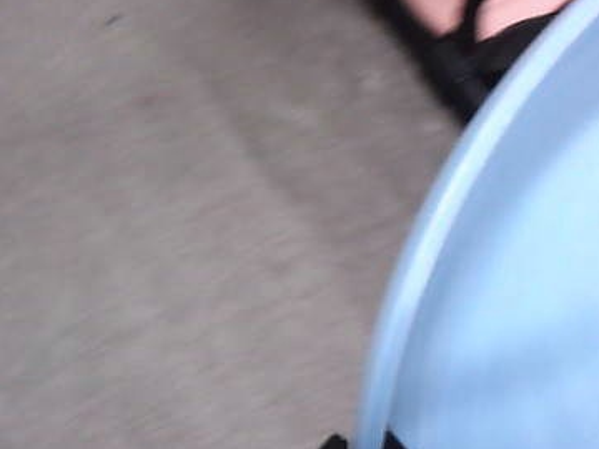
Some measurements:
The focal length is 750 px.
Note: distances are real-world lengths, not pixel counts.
A straight line from the point at (x=441, y=142) to the point at (x=431, y=5) would be 2.6 in long.
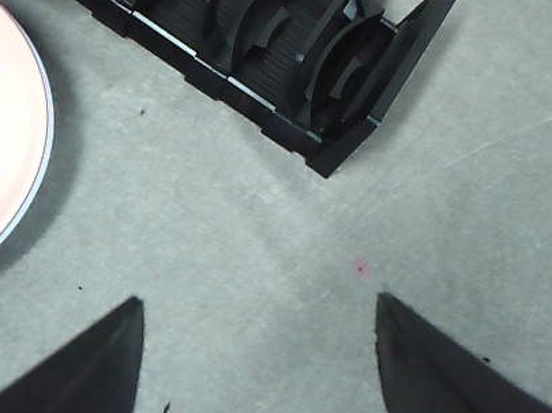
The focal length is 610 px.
A straight line from the point at (x=44, y=255) to the rack near (x=276, y=34) would be 7.6 in long.
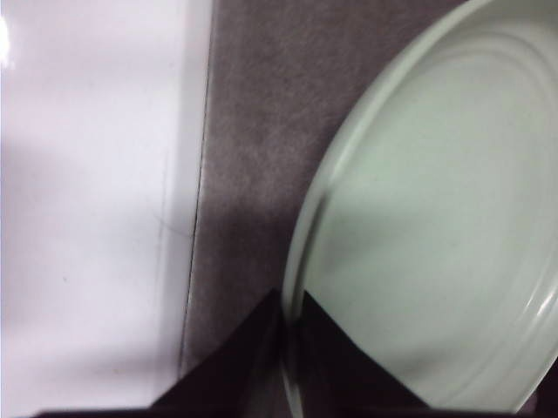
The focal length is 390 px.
A straight line from the point at (x=97, y=350) to the green plate near (x=436, y=226) would be 6.2 in long.
